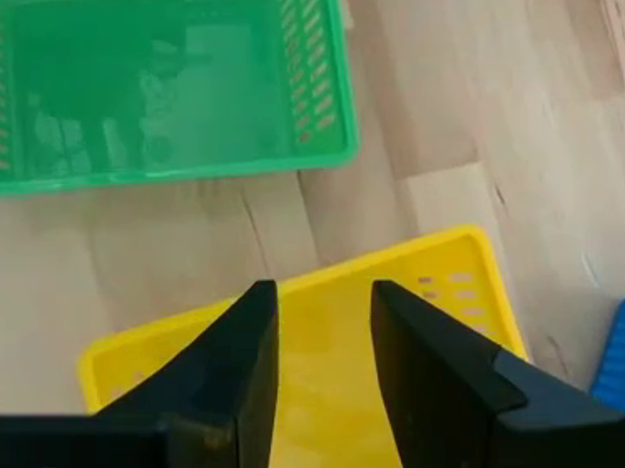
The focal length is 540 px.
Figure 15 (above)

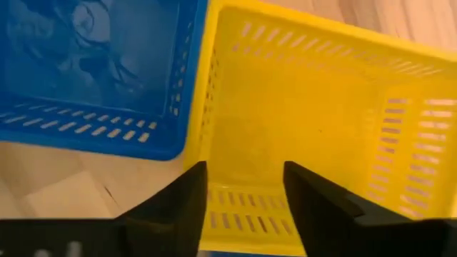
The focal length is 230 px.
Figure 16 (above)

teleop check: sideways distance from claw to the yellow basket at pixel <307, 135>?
49 mm to the right.
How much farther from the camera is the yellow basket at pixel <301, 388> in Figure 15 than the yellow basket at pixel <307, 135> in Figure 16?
66 mm.
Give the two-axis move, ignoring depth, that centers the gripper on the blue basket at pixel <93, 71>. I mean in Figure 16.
94 mm to the left / 39 mm up.
